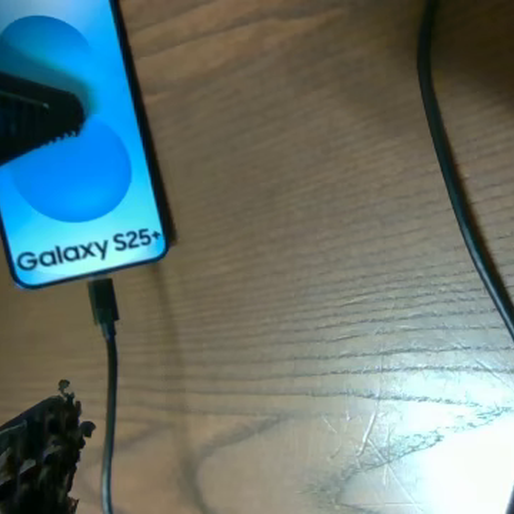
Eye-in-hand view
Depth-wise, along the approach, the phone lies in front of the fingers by 0.153 m.
